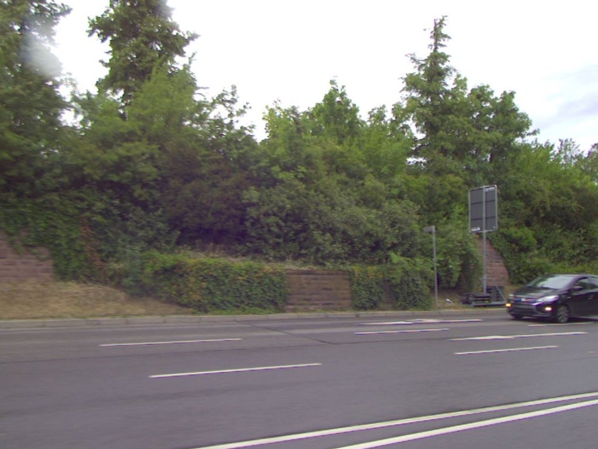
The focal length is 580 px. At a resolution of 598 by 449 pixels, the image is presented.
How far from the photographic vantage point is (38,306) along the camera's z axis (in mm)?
14075

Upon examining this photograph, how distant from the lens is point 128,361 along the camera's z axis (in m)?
8.97

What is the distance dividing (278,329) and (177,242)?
232 inches

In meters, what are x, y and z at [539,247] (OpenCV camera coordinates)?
(10.74, 1.03, 27.51)

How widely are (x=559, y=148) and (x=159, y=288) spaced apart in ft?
82.2

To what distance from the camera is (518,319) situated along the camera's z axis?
18.3 m

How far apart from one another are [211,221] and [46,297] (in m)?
5.33

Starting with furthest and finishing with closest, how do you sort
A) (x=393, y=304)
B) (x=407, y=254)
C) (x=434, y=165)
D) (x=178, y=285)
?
1. (x=434, y=165)
2. (x=407, y=254)
3. (x=393, y=304)
4. (x=178, y=285)

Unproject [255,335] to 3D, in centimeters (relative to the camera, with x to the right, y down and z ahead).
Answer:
(-97, 231, 1251)

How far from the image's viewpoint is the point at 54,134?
16.8 meters

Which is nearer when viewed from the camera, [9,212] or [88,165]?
[9,212]

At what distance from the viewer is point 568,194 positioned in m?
28.3

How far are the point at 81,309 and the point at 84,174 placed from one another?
15.9 ft

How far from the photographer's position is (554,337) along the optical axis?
1389 centimetres

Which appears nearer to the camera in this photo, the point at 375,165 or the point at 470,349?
the point at 470,349

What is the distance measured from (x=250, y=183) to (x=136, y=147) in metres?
3.80

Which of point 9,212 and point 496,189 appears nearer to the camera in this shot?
point 9,212

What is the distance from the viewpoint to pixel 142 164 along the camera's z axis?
17563mm

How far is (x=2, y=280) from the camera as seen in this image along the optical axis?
15053mm

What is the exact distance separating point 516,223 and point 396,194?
7.08 meters

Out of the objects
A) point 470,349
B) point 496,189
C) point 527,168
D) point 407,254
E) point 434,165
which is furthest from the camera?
point 527,168

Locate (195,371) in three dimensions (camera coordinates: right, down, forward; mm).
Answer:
(-1501, 2033, 8175)

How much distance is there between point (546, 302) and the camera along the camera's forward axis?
1863 cm
